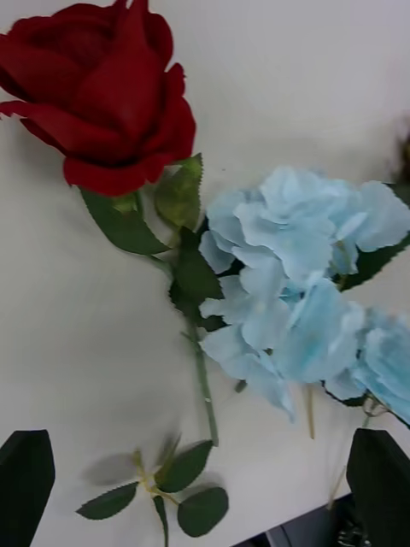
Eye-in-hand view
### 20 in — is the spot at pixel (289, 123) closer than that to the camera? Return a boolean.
True

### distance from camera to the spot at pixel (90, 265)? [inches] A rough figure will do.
8 in.

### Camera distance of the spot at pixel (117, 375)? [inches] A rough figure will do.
9 in.

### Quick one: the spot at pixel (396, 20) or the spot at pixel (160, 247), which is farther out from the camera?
The spot at pixel (396, 20).

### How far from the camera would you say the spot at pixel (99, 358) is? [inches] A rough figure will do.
9 in.

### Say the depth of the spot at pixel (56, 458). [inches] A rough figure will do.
9 in.

